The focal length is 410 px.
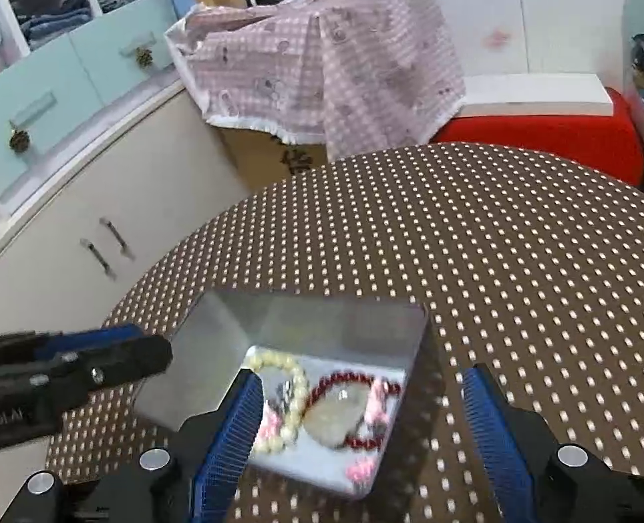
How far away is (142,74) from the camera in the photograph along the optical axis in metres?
1.018

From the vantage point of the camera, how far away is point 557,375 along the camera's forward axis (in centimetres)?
20.1

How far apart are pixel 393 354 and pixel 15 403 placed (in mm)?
191

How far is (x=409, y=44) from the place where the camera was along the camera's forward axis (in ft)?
3.532

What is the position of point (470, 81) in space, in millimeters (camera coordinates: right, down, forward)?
(547, -690, 1388)

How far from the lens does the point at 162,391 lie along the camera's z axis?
0.728 feet

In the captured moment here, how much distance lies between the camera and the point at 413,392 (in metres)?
0.169

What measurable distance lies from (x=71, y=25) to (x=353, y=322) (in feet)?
3.663

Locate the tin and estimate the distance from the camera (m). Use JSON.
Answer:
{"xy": [313, 314], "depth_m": 0.231}

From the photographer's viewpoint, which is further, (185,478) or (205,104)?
(205,104)

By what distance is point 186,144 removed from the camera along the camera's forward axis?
1.074 metres

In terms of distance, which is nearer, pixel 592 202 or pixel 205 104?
pixel 592 202

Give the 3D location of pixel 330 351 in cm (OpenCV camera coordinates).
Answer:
(0.5, 5.6, 25.3)

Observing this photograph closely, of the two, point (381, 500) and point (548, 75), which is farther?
point (548, 75)

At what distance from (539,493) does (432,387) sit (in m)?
0.139

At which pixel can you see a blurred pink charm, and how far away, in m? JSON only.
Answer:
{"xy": [376, 401], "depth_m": 0.220}

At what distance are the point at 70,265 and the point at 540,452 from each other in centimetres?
94.3

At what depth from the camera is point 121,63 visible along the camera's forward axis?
0.952 metres

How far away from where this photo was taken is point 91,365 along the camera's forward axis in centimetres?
13.9
